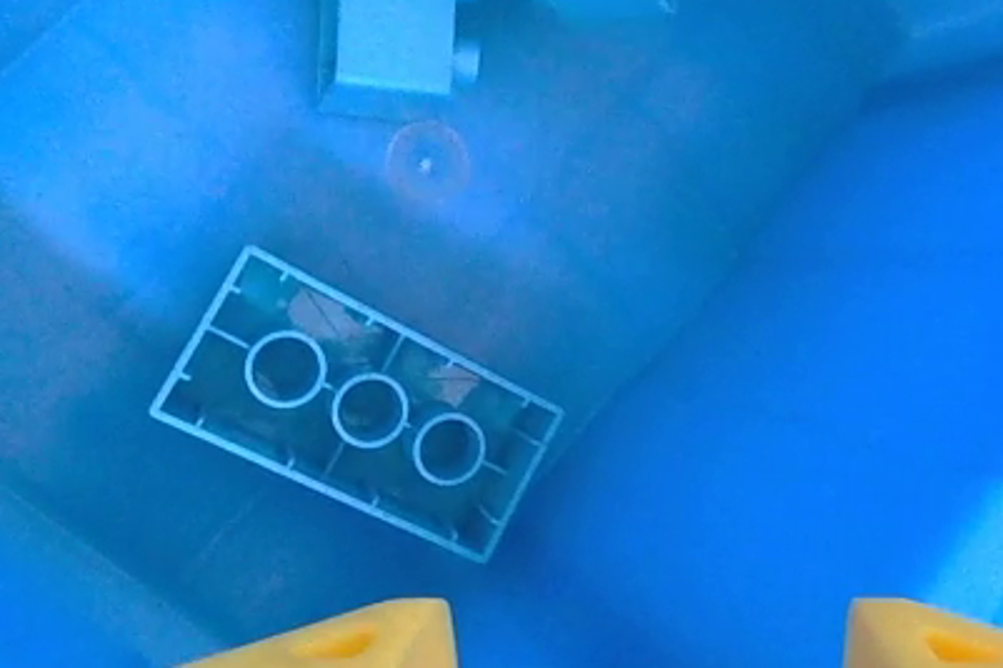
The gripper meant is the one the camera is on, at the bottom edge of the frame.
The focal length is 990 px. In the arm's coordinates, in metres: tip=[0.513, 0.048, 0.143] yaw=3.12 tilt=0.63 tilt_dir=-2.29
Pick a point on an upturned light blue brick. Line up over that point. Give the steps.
Upturned light blue brick: pixel (356, 404)
Spot straight below the gripper: (413, 477)
Error right in the image: about -0.010 m
Error up in the image: about 0.015 m
Image right, in the arm's axes = (cos(yaw), sin(yaw)) = (cos(3.12), sin(3.12)) = (-1.000, 0.022)
Image up, in the arm's axes = (-sin(yaw), cos(yaw)) = (-0.022, -1.000)
Move = error right * image right + error up * image up = -0.010 * (-1.000, 0.022) + 0.015 * (-0.022, -1.000) = (0.010, -0.015) m
Target = tip + move = (0.513, 0.048) + (0.010, -0.015) = (0.523, 0.033) m
Length of the move = sqrt(0.010^2 + (-0.015)^2) = 0.018 m
Lined up already (within 0.02 m)? 0.018 < 0.02, so yes
